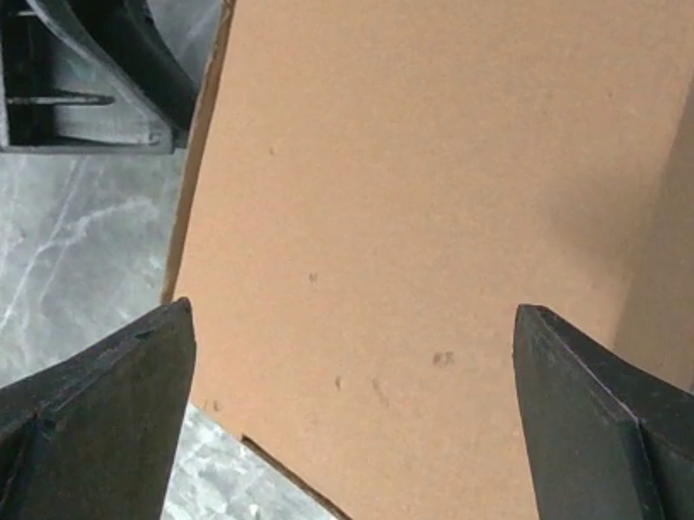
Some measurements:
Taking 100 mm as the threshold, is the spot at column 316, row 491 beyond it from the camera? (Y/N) Y
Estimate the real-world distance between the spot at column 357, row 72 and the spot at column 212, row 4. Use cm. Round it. 19 cm
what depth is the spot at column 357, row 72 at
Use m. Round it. 0.24 m
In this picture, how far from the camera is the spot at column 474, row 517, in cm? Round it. 20 cm
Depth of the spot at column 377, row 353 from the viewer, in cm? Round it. 23 cm
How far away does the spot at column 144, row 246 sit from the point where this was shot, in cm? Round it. 44 cm
